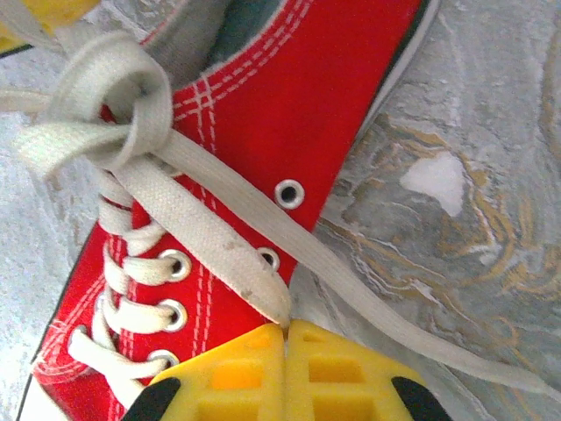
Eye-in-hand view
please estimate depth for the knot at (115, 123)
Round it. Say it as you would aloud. seven centimetres
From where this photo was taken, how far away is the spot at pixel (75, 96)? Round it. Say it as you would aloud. seven centimetres
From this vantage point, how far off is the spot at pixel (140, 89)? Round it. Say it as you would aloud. seven centimetres
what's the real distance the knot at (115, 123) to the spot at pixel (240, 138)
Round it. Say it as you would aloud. three centimetres
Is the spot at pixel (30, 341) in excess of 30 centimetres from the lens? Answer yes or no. no
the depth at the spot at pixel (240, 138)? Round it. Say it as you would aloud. nine centimetres
